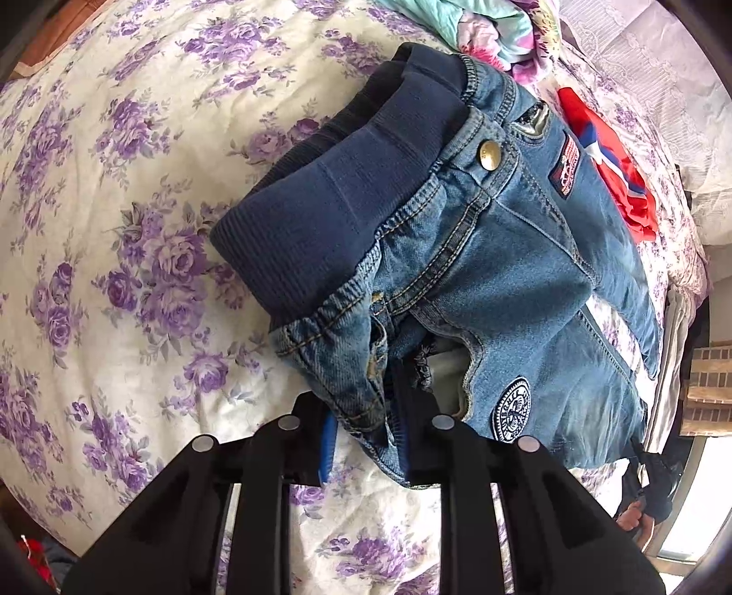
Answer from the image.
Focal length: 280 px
So how far away from us is the jeans @ (481, 256) in this picture? Round it. 5 inches
What's the range from the camera to the floral bedspread @ (137, 229)? Round it. 4 inches
Please tell me whether the surface at (347, 513) or the surface at (503, 468) is farther from the camera. the surface at (347, 513)
How much more remote from the camera is the surface at (328, 118) than the surface at (251, 450)? Round it. 3 inches
